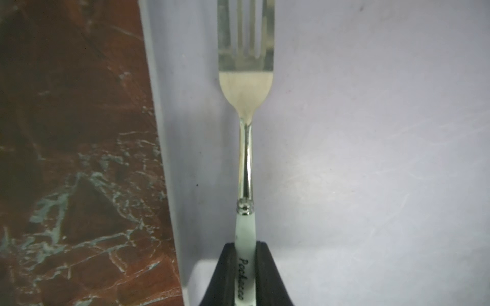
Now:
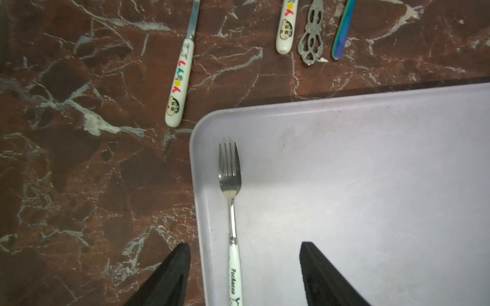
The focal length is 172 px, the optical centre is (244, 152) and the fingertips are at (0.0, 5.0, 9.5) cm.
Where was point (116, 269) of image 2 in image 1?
[24, 245]
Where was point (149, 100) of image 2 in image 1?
out of view
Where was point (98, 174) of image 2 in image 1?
out of view
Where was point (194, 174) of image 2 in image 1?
[154, 68]
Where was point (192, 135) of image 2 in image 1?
out of view
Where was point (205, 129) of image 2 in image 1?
out of view
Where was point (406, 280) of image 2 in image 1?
out of view
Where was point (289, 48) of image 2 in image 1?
out of view
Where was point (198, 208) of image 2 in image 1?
[167, 139]
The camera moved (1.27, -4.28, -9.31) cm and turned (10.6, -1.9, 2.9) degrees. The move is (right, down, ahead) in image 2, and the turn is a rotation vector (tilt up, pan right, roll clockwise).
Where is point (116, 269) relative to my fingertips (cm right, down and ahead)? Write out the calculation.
In image 1: (24, 245)
Lens distortion: small
With the camera's turn undone = (24, 245) rotated by (-10.6, 1.9, -2.9) degrees = (17, 298)
Disparity in x = 17 − 116 = -99 px
Pixels from centre = 17 − 244 = -227 px
Depth = (focal length × move right − pixels from centre × move ahead) / disparity = (172 × 1.27 − (-227) × (-9.31)) / (-99) = (218.44 − 2113.37) / (-99) = -1894.93 / (-99) = 19.1 cm
Right of the camera ≈ -14.3 cm
Down from the camera ≈ 12.2 cm
From the fingertips = (right, down, depth) − fingertips = (-14.3, 12.2, 19.1) − (0.0, 5.0, 9.5) = (-14.3, 7.2, 9.6) cm
If I closed now, would that point be between the fingertips? no
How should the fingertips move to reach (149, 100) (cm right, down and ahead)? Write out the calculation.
In image 1: out of view, so can't triangulate
Depth by eye ≈ 18.3 cm
Right of the camera ≈ -10.1 cm
Down from the camera ≈ -5.1 cm
From the fingertips = (right, down, depth) − fingertips = (-10.1, -5.1, 18.3) − (0.0, 5.0, 9.5) = (-10.1, -10.1, 8.8) cm
If I closed now, would that point be between the fingertips? no
